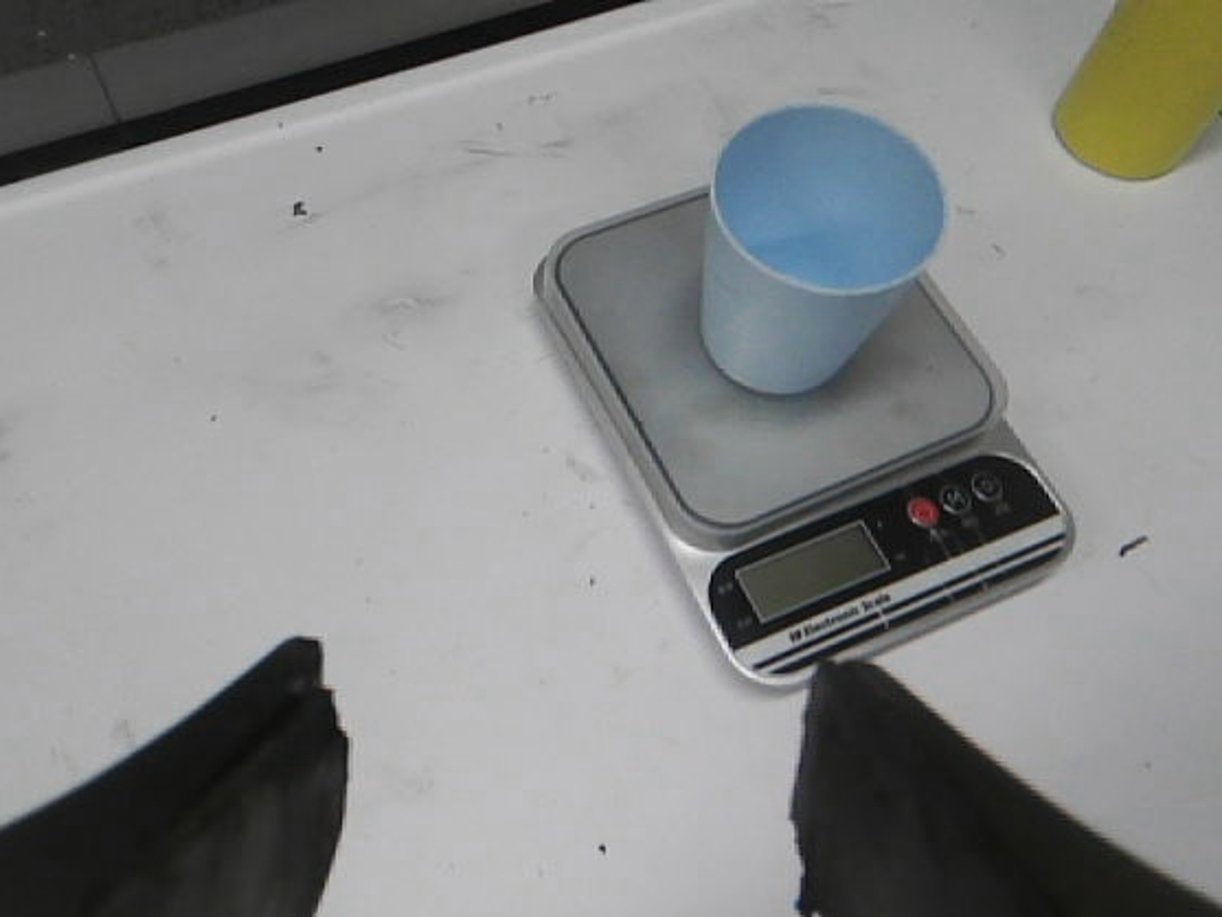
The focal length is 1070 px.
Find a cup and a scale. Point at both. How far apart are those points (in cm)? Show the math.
Cup: pixel (828, 209), depth ≈ 37.8 cm
Scale: pixel (852, 514), depth ≈ 40.1 cm
Gap in the image plane ≈ 10.8 cm
Depth gap = 40.1 - 37.8 = 2.3 cm
Total distance = √(gap in the image plane² + depth gap²) = √(10.8² + 2.3²) = 11.0 cm
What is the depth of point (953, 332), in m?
0.422
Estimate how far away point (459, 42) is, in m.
0.526
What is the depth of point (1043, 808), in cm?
8.5
